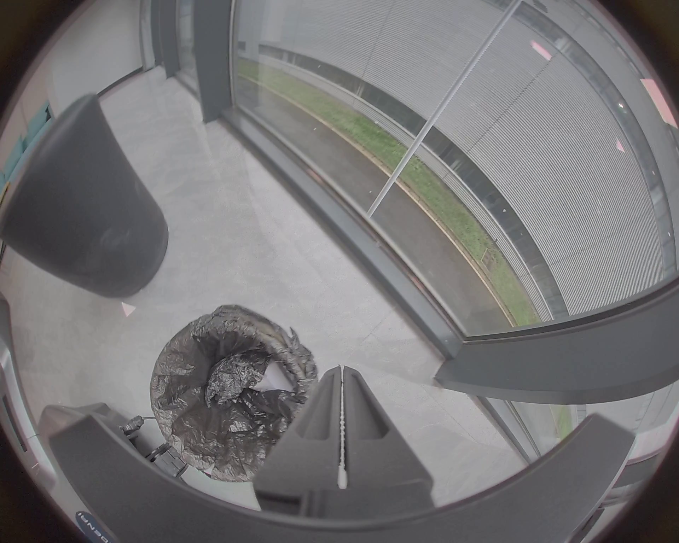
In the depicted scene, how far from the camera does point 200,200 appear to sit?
0.494m

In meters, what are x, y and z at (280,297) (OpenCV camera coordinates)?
(-0.153, 0.066, 0.473)

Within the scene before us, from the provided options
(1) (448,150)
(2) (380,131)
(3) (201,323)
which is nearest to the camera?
(3) (201,323)

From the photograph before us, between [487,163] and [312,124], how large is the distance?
480 millimetres

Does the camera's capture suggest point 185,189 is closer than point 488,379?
No

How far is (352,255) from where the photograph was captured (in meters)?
0.562

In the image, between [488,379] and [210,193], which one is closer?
[488,379]

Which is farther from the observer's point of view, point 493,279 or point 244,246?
point 244,246

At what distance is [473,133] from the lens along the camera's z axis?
22.8cm

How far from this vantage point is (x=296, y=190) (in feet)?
1.892

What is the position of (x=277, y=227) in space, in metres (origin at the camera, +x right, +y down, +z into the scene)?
(-0.183, -0.135, 0.530)

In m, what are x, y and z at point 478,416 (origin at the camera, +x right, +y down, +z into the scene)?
(0.549, 0.559, 0.491)

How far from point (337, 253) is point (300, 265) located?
4.58 inches

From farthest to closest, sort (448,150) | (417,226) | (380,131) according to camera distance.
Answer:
(417,226) → (380,131) → (448,150)

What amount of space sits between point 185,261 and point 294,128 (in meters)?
0.542

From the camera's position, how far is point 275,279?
1.587 feet

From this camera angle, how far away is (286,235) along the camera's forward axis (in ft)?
1.739

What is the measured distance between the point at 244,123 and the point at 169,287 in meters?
0.710

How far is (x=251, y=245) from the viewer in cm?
49.5

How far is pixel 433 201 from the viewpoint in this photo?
1.221 feet

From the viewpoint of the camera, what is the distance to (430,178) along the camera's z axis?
1.123 feet

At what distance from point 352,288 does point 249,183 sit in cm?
49.2

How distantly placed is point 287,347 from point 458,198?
41.5 centimetres
